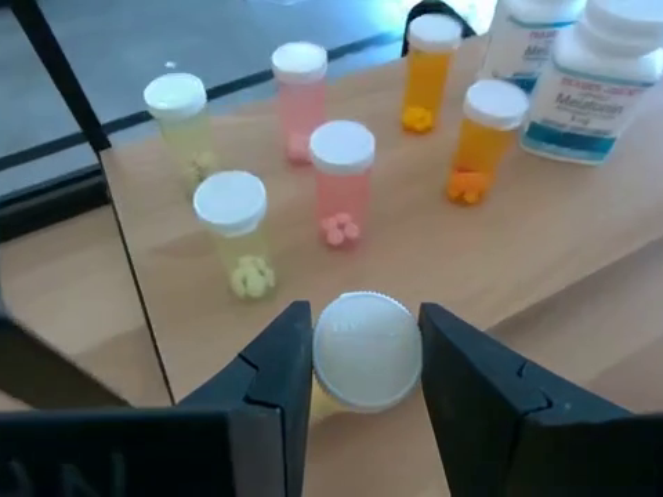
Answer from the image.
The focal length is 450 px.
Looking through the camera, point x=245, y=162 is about 26 cm away.
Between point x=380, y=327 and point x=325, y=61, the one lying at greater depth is point x=325, y=61.
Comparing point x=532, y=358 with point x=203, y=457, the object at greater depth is point x=532, y=358.
